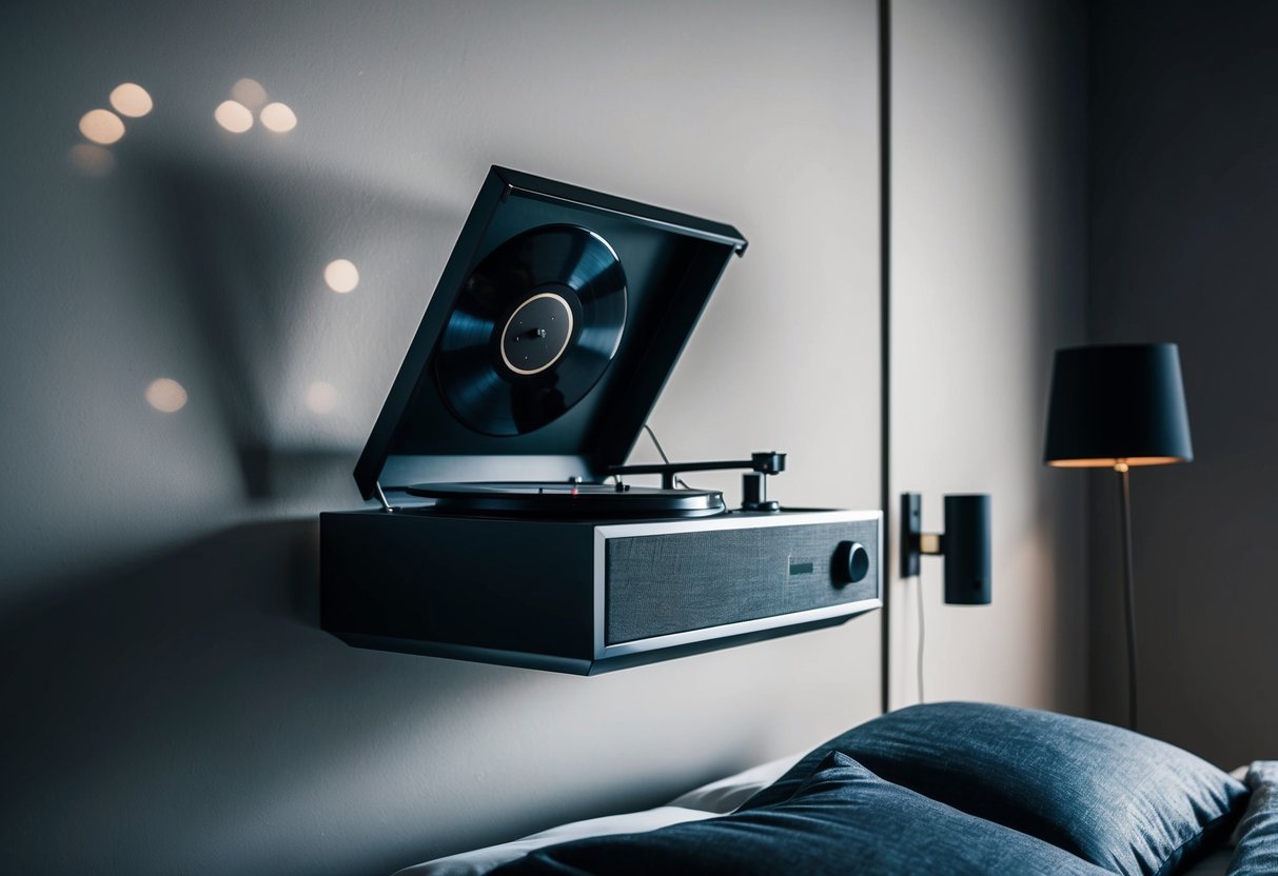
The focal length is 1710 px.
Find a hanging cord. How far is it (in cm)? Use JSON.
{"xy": [920, 637], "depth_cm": 255.1}
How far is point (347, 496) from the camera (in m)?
1.711
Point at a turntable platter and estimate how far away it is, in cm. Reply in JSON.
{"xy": [569, 499], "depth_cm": 157.0}
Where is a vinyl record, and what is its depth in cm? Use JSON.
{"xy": [532, 330], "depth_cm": 171.2}
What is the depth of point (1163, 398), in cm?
251.2
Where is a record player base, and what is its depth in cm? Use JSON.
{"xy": [588, 585], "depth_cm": 148.4}
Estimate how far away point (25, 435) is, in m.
1.484
